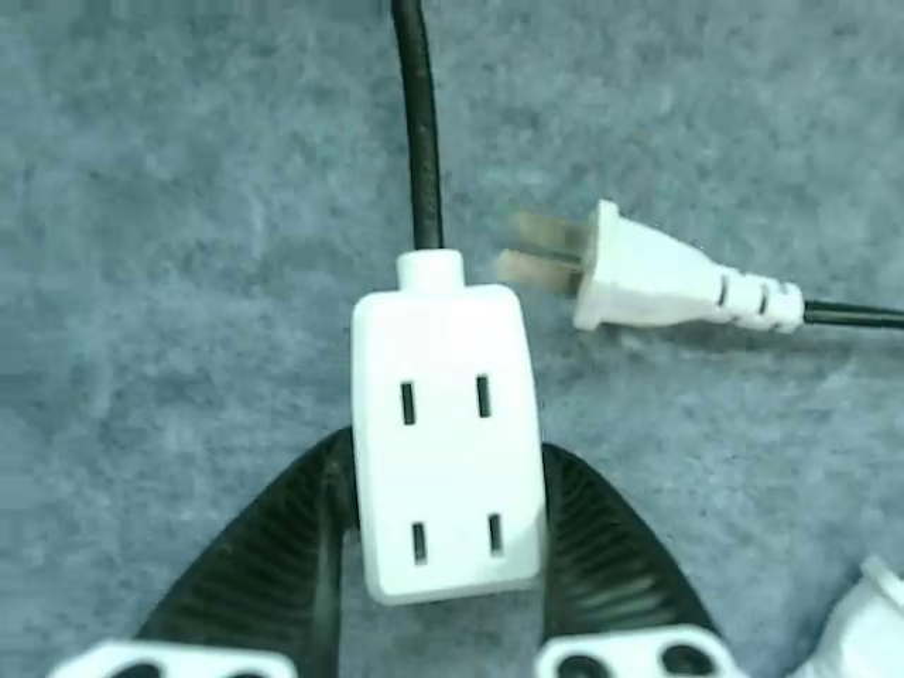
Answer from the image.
the outlet block located at (448, 403) / the loose plug located at (643, 276) distance (cm) = 5.6
